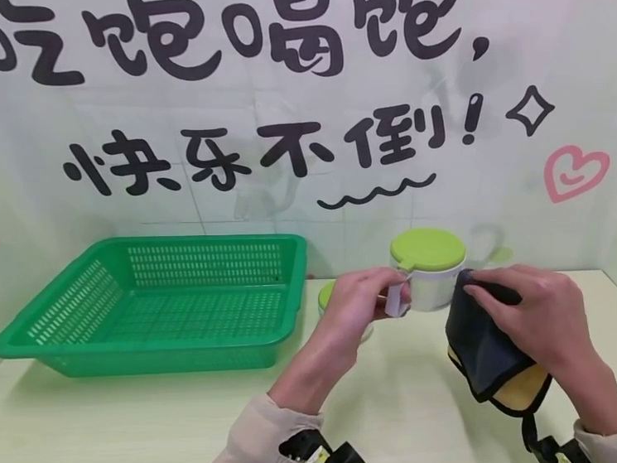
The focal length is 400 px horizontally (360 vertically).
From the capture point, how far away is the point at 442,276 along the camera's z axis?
0.431 meters

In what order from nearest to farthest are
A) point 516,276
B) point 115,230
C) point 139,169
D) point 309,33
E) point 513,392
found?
point 516,276 → point 513,392 → point 309,33 → point 139,169 → point 115,230

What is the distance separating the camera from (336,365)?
359 mm

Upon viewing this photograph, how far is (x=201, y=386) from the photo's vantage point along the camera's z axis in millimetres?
576

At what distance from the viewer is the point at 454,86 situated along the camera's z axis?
54.3 centimetres

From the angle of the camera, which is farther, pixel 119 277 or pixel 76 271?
pixel 119 277

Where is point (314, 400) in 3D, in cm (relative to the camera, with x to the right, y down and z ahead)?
(0.6, 16.5, 35.9)

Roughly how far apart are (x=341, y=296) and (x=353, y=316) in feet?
0.103

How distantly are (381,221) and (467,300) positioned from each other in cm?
29.6

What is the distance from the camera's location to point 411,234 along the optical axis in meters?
0.445

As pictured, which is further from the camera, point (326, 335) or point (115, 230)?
point (115, 230)

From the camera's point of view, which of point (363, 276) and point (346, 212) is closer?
point (363, 276)

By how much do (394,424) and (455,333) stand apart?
14.4 centimetres

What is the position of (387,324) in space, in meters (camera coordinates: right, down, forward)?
(0.130, 0.171, 0.648)

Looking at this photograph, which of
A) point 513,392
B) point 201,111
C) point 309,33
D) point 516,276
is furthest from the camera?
point 201,111

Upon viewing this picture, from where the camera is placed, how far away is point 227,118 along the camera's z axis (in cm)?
59.7

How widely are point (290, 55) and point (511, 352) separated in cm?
48.1

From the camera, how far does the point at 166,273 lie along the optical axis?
753 mm

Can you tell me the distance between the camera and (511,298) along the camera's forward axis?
364 mm

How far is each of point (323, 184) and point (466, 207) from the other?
9.93 inches

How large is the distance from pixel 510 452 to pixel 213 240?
1.844 feet

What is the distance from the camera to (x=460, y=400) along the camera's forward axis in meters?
0.509

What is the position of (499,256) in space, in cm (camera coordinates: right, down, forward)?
(35.7, 5.2, 69.6)
